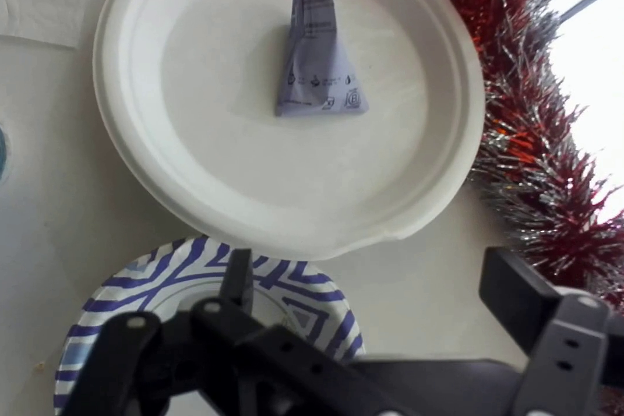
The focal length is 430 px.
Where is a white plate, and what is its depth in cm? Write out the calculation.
Location: (228, 158)
Edge pixels: (108, 130), (482, 130)
Size in the image = 482 - 108 = 374 px
Real size ≈ 20.4 cm
Depth = focal length × real size / size in the image = 430 × 20.4 / 374 = 23.5 cm
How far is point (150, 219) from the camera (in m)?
0.242
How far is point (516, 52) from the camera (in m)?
0.269
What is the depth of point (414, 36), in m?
0.272
